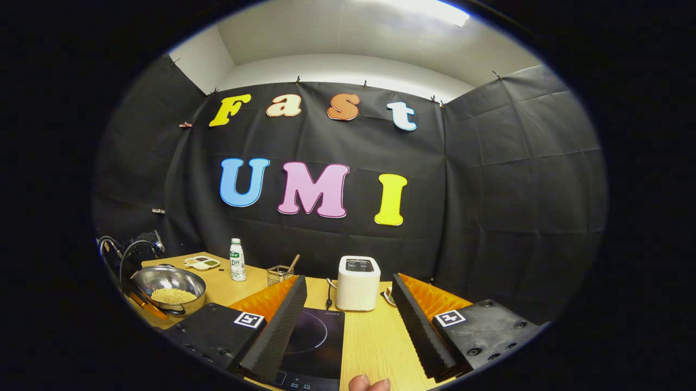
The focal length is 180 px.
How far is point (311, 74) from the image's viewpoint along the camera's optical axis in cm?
114.0

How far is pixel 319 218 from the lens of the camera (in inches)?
35.89

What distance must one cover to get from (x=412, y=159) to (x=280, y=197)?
80.1 cm

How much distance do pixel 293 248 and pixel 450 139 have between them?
1291mm

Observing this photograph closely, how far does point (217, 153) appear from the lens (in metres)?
0.818

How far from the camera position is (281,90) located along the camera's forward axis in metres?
0.950

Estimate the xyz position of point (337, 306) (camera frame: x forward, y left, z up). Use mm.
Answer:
(458, 38, -382)

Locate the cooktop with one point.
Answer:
(318, 339)

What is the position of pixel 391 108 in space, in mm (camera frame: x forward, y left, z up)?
(1023, -286, 710)

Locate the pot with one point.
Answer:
[169,289]

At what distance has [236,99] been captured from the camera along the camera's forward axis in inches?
34.75

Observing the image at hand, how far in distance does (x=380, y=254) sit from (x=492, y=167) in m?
0.852

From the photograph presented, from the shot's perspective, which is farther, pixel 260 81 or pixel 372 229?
pixel 260 81

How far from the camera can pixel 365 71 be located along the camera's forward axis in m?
1.255

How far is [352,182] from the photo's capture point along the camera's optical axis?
36.92 inches

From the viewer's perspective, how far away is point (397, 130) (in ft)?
3.290

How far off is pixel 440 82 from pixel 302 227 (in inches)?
92.45

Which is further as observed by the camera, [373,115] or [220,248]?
[373,115]

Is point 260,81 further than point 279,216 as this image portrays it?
Yes
